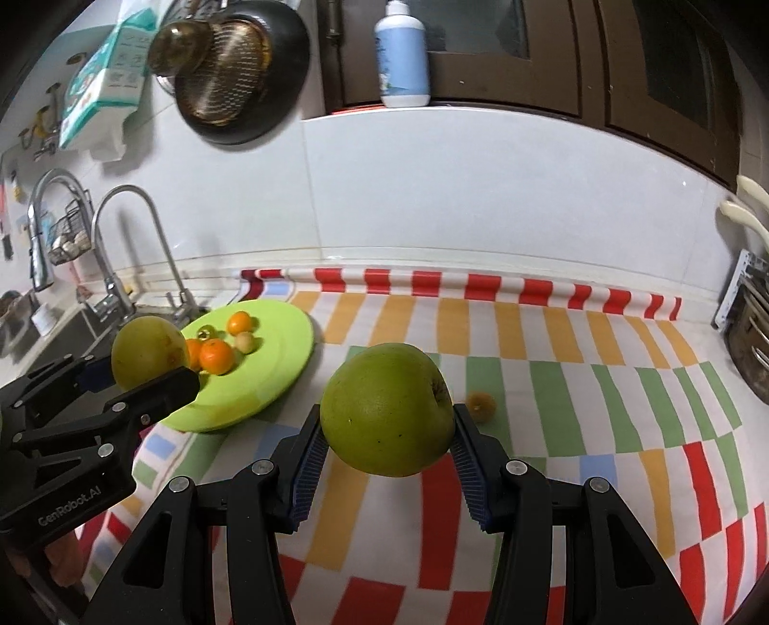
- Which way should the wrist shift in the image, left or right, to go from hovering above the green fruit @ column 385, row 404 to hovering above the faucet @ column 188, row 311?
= left
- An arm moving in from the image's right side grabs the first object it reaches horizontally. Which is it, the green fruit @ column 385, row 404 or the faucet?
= the green fruit
